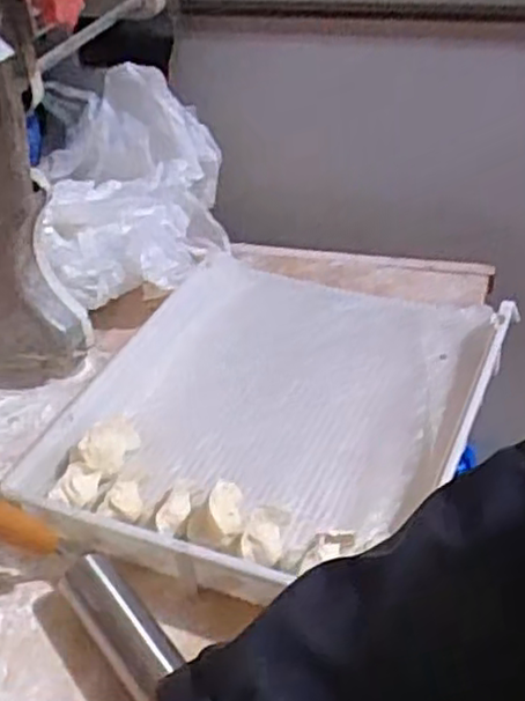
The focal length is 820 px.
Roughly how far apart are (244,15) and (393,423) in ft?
1.593

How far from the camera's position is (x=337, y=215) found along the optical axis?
1161 millimetres

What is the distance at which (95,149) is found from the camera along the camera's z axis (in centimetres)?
81.4

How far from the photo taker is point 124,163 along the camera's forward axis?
81.2 centimetres

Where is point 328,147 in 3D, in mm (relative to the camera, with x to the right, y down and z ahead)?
(84, -253, 1053)

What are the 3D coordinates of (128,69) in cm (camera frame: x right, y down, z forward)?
(-12.5, -26.2, 79.5)

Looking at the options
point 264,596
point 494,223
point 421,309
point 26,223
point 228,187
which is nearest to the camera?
point 264,596

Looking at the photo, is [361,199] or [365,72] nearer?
[365,72]

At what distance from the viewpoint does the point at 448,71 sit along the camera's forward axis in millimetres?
841

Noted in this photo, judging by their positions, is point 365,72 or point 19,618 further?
point 365,72

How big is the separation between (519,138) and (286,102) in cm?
26.2

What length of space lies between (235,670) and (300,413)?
331 millimetres

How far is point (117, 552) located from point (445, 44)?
0.589 meters

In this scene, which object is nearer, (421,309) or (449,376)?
(449,376)

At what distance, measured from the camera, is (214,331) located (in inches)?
29.99

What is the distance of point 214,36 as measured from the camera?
2.853 ft

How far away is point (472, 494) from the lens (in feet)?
1.288

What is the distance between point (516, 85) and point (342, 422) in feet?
1.308

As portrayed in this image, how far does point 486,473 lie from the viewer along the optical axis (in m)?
0.397

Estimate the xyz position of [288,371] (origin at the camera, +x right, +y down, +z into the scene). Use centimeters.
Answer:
(2.3, 1.9, 72.2)

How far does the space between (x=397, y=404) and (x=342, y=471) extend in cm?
8.8

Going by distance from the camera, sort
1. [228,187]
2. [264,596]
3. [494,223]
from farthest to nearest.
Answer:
[228,187]
[494,223]
[264,596]

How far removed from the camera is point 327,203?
1.134 meters
